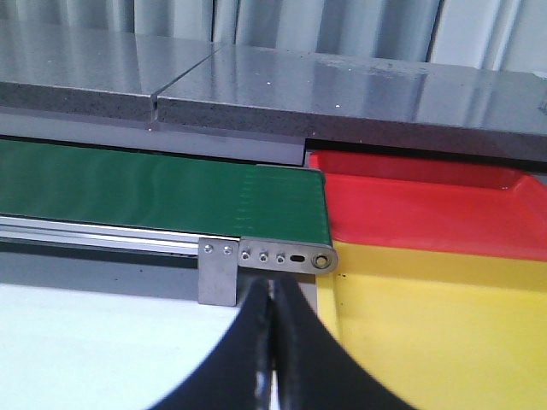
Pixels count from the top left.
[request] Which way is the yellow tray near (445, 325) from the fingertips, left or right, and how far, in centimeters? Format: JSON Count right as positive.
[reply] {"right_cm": 14.5}
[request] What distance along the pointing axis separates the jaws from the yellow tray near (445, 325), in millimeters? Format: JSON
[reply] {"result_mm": 205}
